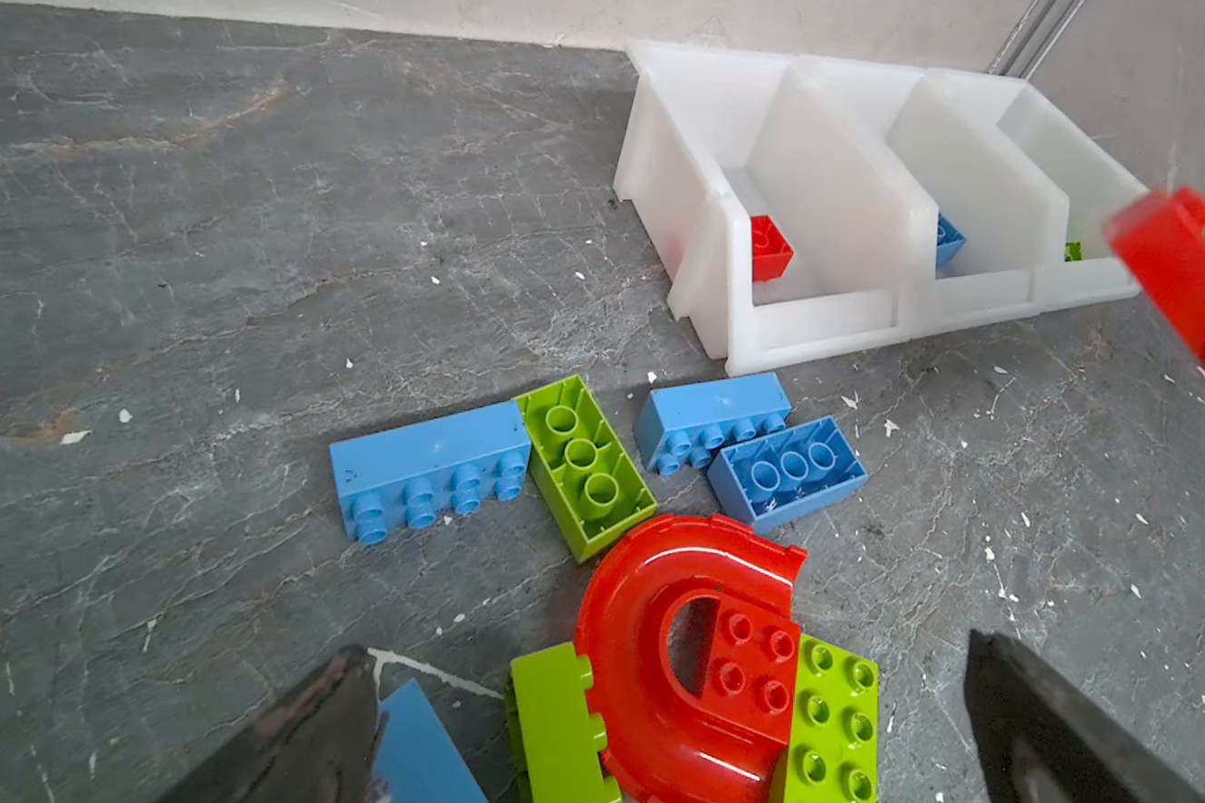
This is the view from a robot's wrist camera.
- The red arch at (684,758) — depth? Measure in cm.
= 19.3
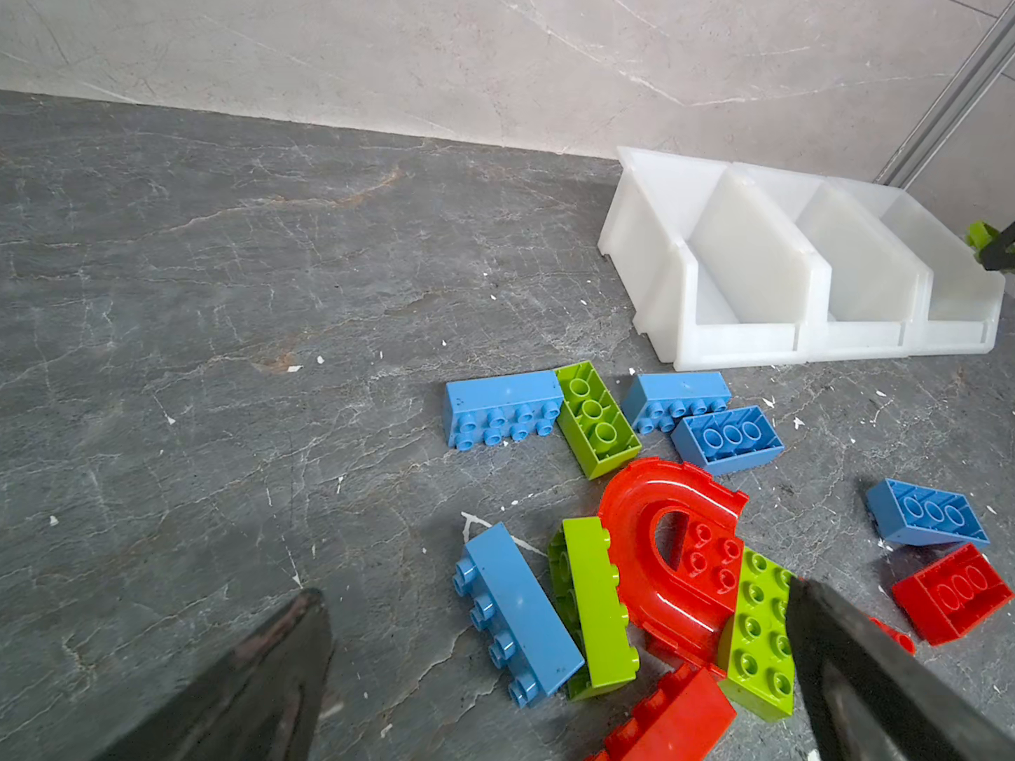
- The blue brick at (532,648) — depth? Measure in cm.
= 18.5
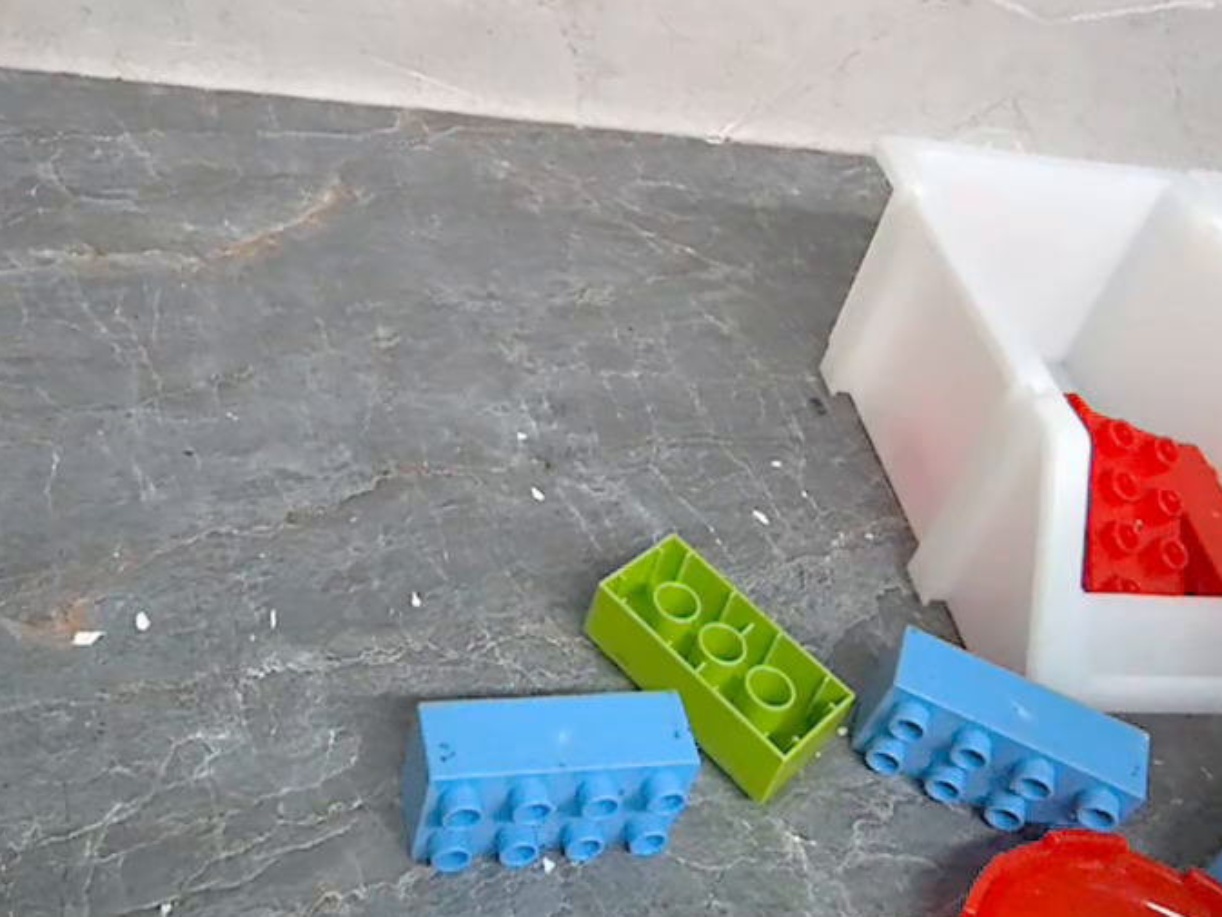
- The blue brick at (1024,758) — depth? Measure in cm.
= 30.3
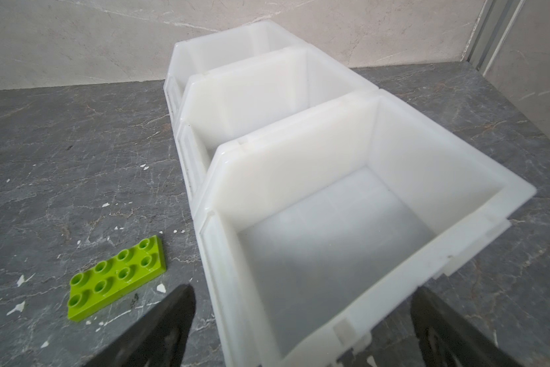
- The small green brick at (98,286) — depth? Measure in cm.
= 17.0
